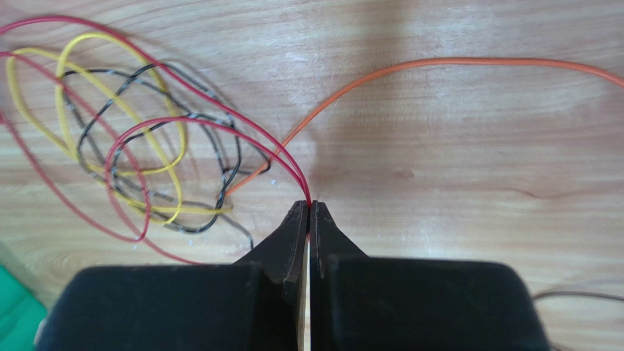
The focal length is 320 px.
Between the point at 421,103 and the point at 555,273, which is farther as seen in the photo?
the point at 555,273

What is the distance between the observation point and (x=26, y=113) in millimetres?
167

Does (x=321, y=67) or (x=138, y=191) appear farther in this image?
(x=138, y=191)

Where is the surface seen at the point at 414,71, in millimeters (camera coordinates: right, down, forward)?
(40, -38, 117)

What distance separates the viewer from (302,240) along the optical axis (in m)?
0.097

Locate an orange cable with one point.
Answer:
(440, 62)

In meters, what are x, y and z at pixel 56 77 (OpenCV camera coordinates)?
(-0.121, -0.047, 0.150)

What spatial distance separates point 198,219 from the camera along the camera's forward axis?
188 millimetres

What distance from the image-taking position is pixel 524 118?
0.118 meters

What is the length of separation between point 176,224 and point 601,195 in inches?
8.49

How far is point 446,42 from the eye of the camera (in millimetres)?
109

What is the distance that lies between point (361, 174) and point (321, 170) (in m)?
0.019

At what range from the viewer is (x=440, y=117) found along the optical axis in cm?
12.5

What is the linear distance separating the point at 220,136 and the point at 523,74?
126 mm

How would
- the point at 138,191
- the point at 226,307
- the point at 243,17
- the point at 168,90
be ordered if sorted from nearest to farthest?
the point at 226,307, the point at 243,17, the point at 168,90, the point at 138,191

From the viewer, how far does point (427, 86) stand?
4.68 inches

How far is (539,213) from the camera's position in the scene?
14.0cm

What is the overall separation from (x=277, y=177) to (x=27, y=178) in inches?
6.65
